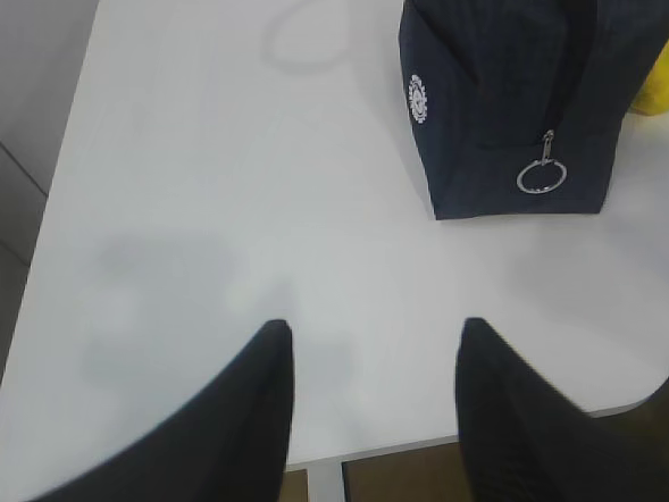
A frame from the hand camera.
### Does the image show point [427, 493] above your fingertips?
Nope.

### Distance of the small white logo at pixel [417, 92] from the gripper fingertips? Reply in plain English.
Looks like 30.7 centimetres.

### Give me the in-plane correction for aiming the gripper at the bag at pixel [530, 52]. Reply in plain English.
Shift it 8.4 centimetres to the right and 4.7 centimetres up.

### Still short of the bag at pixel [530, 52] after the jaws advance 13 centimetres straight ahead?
yep

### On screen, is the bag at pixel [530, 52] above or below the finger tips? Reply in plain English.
The bag at pixel [530, 52] appears above the finger tips in the image.

